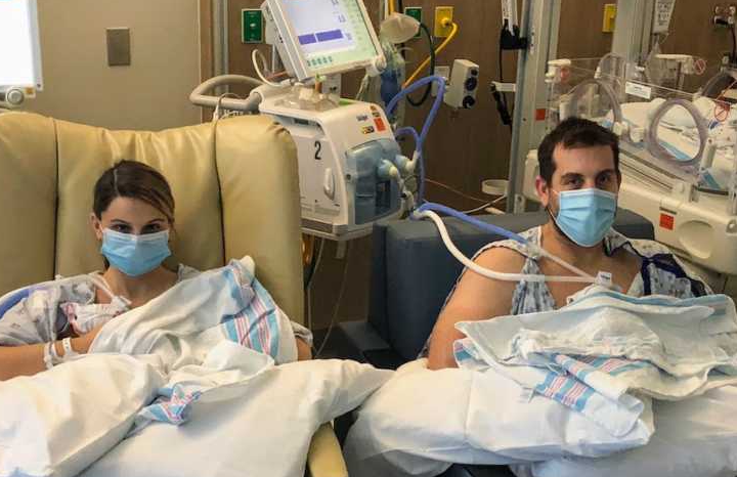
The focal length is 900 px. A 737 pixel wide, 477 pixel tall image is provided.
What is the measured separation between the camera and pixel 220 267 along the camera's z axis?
195 centimetres

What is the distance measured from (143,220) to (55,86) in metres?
1.42

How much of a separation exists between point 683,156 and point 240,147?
1.17 meters

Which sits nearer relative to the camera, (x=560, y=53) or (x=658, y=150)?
(x=658, y=150)

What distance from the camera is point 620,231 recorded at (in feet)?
7.12

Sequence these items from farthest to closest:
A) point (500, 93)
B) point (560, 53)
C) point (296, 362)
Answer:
point (560, 53) > point (500, 93) > point (296, 362)

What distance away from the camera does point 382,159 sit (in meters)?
2.45

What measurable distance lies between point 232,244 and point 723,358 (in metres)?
1.03

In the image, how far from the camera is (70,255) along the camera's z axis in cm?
189

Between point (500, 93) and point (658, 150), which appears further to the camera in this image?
point (500, 93)

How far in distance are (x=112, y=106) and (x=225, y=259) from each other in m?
1.32

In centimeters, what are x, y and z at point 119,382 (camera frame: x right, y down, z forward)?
(-42, 24, 152)

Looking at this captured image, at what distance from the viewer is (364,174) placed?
7.87 feet

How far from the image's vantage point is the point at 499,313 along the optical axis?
1848 mm

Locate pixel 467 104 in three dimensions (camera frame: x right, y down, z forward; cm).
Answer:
(32, -43, 291)

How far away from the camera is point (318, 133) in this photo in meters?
2.39

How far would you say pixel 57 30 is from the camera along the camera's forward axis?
2.92 meters

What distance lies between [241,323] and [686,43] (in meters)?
2.92

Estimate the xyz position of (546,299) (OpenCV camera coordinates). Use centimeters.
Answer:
(37, 13, 186)

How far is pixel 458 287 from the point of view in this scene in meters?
1.90

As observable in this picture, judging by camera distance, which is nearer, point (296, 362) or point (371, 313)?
point (296, 362)

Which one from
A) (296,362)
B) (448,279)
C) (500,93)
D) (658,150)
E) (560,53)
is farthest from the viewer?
(560,53)

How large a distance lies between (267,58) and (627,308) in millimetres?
1788
